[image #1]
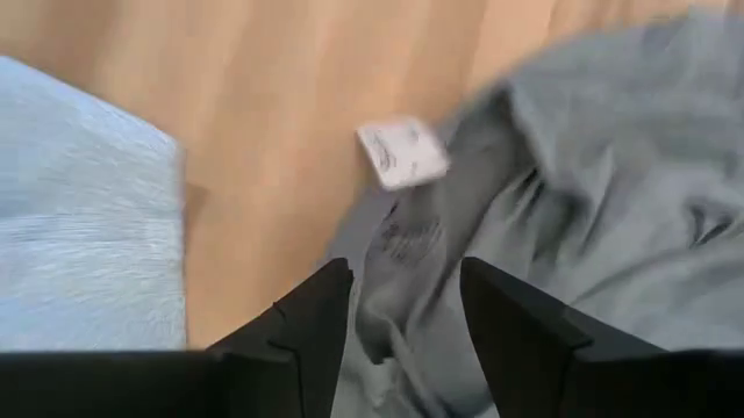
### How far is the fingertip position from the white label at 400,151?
10.1 cm

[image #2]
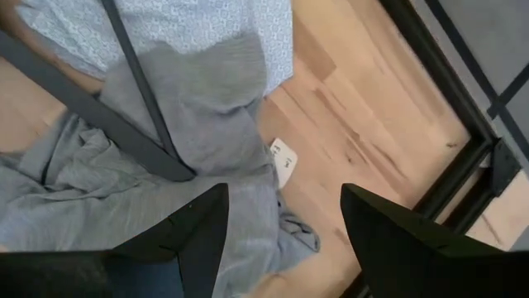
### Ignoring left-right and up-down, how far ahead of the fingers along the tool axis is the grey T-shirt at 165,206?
10.2 cm

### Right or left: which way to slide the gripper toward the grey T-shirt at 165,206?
left

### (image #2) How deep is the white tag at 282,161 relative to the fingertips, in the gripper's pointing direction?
17.9 cm

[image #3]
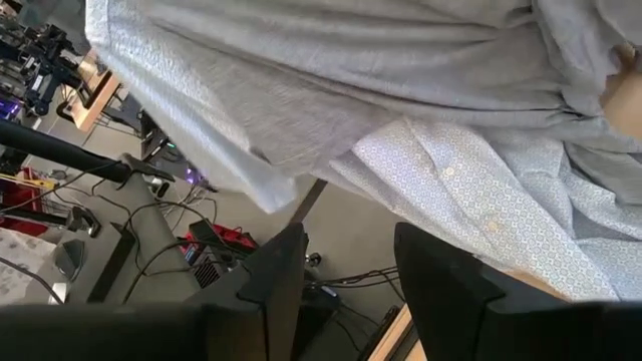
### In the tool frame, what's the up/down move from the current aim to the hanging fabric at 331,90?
3.2 cm up

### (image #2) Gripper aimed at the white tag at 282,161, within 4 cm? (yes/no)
no

